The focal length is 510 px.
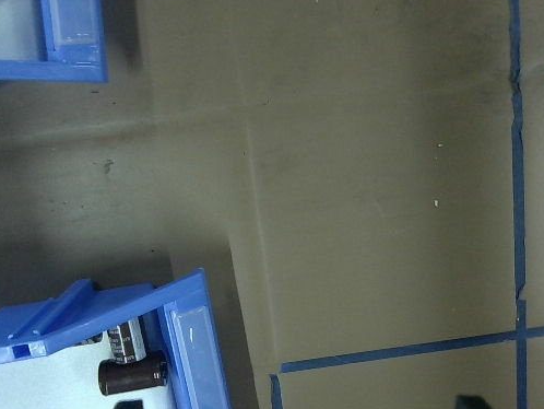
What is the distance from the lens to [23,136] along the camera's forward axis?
423 millimetres

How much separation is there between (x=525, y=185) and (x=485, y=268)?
82 mm

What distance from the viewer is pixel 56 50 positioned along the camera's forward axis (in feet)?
1.143

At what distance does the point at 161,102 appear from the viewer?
42.5cm

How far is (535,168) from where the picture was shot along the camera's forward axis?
1.486ft

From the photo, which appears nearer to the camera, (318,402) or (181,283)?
(181,283)

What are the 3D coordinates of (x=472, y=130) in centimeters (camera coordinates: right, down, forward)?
(17.3, -6.4, 44.4)

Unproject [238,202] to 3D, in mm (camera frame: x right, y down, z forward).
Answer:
(-29, -1, 442)

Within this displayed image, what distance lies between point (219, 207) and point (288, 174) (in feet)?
0.221

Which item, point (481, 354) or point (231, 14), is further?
point (481, 354)

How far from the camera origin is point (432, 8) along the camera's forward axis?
42.6cm

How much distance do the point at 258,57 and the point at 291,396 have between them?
310 millimetres

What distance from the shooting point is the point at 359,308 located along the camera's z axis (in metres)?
0.465

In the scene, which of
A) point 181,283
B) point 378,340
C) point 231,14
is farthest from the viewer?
point 378,340

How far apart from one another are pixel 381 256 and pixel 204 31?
0.247 m

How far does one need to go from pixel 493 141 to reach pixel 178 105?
0.896ft

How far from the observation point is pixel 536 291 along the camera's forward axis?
1.550 ft

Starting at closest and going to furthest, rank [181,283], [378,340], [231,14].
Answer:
[181,283] < [231,14] < [378,340]

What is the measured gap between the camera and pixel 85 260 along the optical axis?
1.452ft

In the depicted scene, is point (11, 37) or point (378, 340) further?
point (378, 340)

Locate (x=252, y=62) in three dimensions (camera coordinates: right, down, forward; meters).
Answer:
(-0.016, -0.117, 0.424)

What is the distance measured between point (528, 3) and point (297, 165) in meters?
0.232

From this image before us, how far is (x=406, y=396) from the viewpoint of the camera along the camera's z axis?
1.582ft
